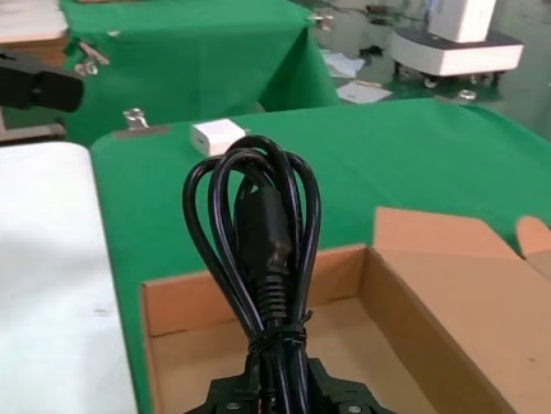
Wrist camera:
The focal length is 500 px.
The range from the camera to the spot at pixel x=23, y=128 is 174.4 centimeters.
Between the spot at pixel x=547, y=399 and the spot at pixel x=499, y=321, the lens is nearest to the spot at pixel x=547, y=399.
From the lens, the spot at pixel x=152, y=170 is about 57.7 centimeters away.
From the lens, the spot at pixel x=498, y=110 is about 290.0 centimeters away.
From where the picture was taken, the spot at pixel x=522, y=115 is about 285.8 centimeters away.
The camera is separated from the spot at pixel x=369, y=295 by 40.3 centimeters.
